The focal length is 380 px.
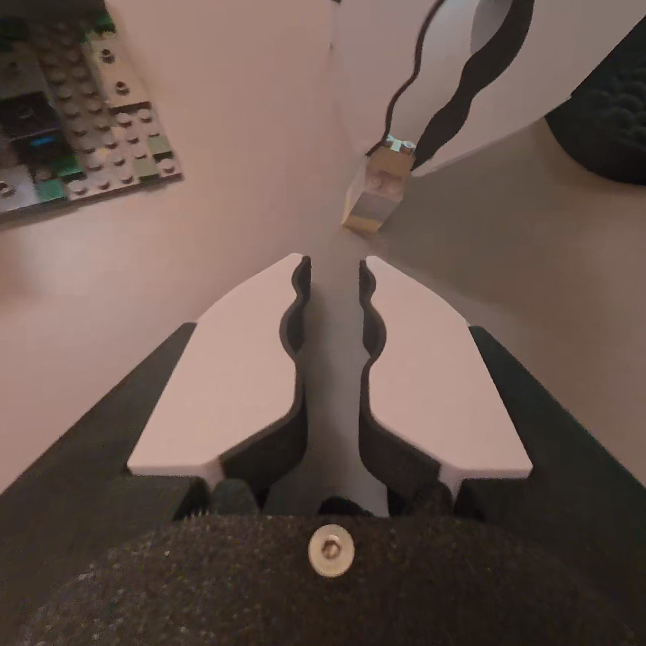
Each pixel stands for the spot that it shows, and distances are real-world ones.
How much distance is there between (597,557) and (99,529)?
0.228ft

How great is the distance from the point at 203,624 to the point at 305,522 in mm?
15

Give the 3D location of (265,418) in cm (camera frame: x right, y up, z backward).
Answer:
(-1.0, -1.7, -7.3)

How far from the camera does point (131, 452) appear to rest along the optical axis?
6.8 centimetres

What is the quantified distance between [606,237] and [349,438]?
0.590 feet

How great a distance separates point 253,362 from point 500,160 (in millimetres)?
184

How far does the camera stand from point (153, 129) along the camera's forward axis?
15.0cm

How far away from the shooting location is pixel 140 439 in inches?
2.75

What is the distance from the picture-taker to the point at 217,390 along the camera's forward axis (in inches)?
3.08

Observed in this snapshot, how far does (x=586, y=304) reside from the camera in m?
0.187

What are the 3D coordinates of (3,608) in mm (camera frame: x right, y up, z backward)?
(-39, -34, -52)

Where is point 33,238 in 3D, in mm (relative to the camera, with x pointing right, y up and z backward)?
(-101, 30, -136)

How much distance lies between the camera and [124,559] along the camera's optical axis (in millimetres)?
52

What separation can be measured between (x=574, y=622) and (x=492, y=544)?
0.010 meters

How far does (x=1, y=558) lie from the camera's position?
0.056 meters

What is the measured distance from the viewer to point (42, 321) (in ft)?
0.433

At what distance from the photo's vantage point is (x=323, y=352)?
0.152 m
